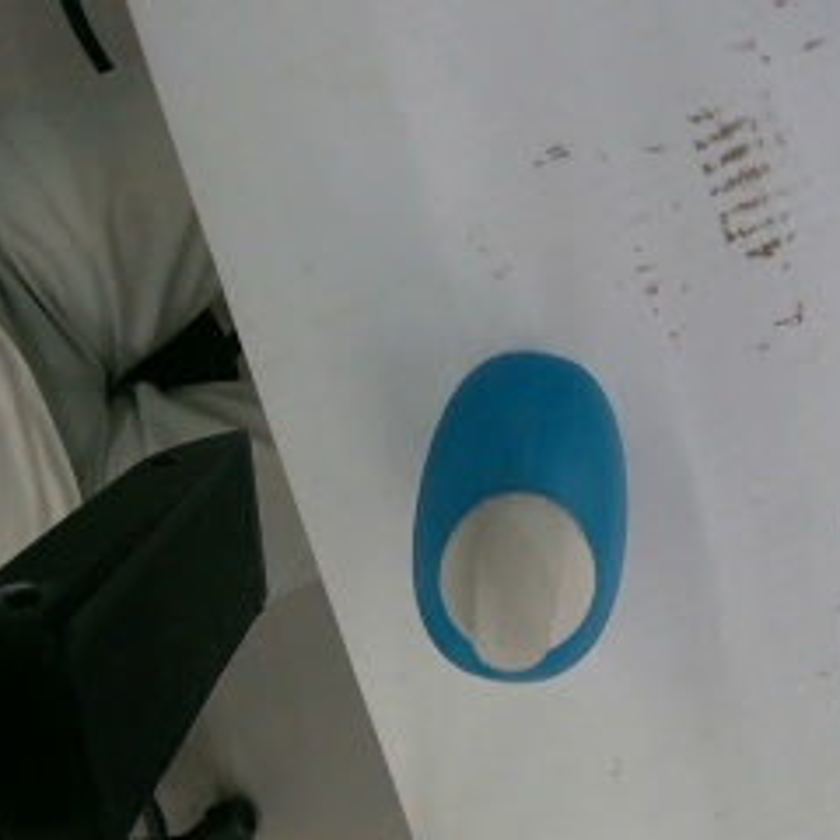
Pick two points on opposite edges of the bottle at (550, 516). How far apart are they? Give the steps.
Real span ≈ 5.0 cm
Edge pixels: (418, 516), (624, 516)
Apparent span = 624 - 418 = 206 px
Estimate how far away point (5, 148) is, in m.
0.463
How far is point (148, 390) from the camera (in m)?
0.511
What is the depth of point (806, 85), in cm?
34.2
